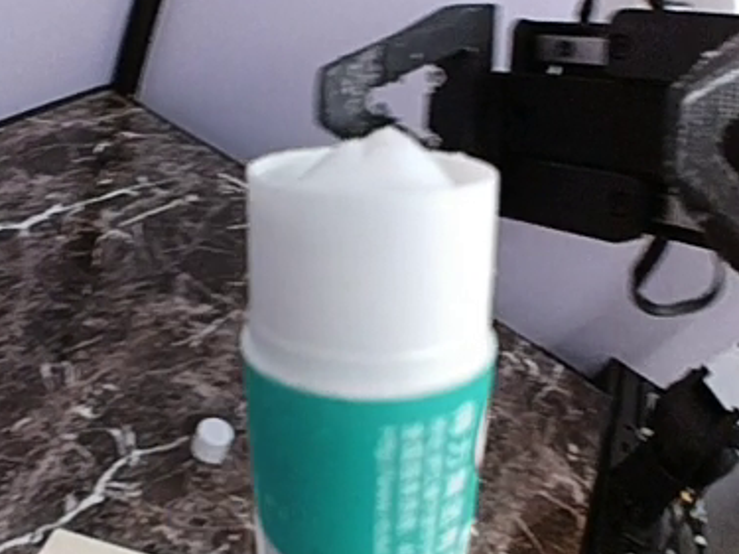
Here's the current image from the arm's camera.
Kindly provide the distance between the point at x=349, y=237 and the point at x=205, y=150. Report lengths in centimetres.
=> approx 75.5 centimetres
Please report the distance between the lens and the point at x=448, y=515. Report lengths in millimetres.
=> Somewhere near 62 millimetres.
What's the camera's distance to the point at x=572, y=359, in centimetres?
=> The point at x=572, y=359 sits about 79.9 centimetres away.
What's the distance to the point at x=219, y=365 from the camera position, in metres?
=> I'd say 0.522 metres.
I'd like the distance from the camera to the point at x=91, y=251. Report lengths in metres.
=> Around 0.560 metres.
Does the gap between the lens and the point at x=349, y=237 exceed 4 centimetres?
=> Yes.
